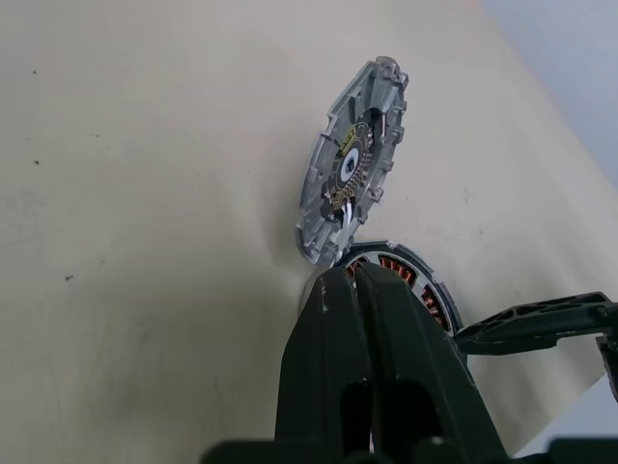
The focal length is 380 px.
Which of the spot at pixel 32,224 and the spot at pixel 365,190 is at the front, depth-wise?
The spot at pixel 32,224.
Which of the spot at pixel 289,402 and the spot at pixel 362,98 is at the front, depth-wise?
The spot at pixel 289,402.
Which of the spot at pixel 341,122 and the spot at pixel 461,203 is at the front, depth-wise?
The spot at pixel 341,122.
